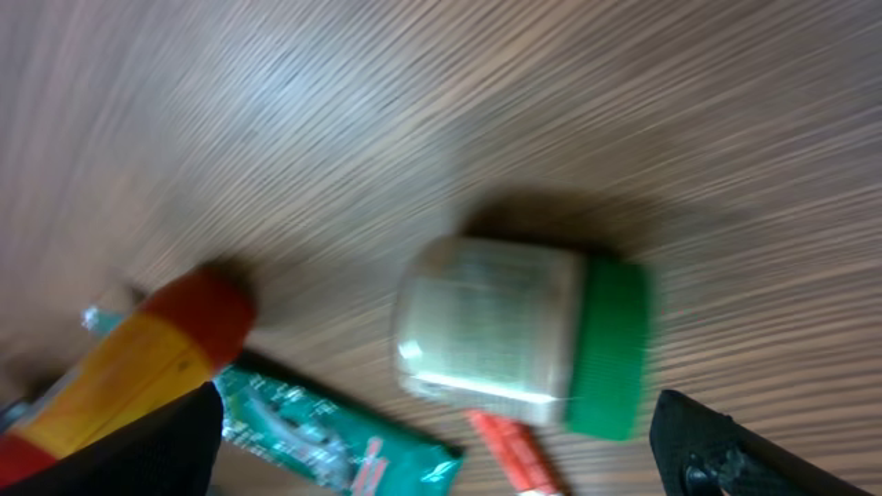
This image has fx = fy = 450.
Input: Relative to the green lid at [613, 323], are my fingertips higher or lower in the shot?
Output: lower
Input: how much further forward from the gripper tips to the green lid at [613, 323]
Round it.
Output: about 5 centimeters
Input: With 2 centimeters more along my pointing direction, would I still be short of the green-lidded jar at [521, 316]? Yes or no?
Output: yes
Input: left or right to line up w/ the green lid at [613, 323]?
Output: right
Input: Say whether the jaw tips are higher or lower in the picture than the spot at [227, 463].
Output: higher
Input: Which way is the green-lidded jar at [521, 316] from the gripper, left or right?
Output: right
